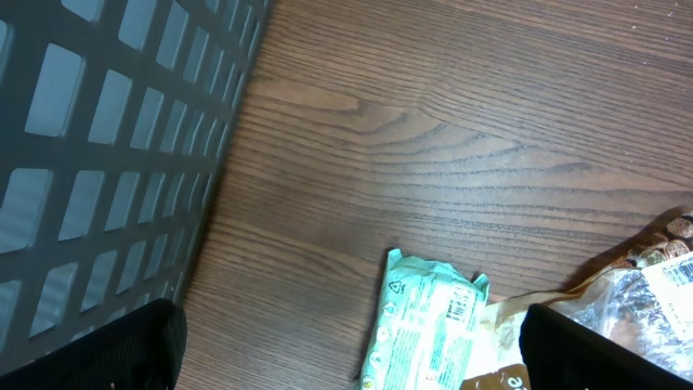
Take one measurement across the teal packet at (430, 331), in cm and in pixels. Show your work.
Physical span ≈ 7.2 cm
Endpoints: (376, 318), (472, 342)
Span in the image = √((472 − 376)² + (342 − 318)²) = 99 px
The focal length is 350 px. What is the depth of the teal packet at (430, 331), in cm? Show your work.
Depth = focal length × physical span ÷ span in the image = 350 × 7.2 ÷ 99 = 25.5 cm
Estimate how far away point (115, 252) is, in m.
0.161
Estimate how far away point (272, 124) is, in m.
0.286
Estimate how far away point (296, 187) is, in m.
0.286
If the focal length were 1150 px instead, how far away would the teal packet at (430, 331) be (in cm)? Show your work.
Depth = focal length × physical span ÷ span in the image = 1150 × 7.2 ÷ 99 = 83.6 cm
